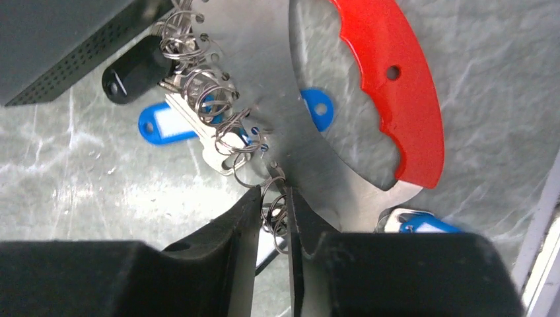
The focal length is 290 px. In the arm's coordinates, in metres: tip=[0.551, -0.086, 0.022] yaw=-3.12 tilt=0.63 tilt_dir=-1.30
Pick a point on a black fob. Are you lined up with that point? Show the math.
Black fob: at (135, 66)
Going straight down, the gripper lands at: (276, 189)
Error right in the picture ≈ -0.071 m
Error up in the picture ≈ 0.064 m
Picture right, in the arm's axes = (cos(yaw), sin(yaw)) = (cos(-3.12), sin(-3.12)) = (-1.000, -0.022)
Picture up, in the arm's axes = (-sin(yaw), cos(yaw)) = (0.022, -1.000)
Move = error right × picture right + error up × picture up = -0.071 × (-1.000, -0.022) + 0.064 × (0.022, -1.000) = (0.072, -0.062) m
New position = tip + move = (0.551, -0.086) + (0.072, -0.062) = (0.623, -0.148) m
Length of the move = √(0.072² + (-0.062)²) = 0.095 m
Lined up (within 0.02 m)? 0.095 ≥ 0.02, so no
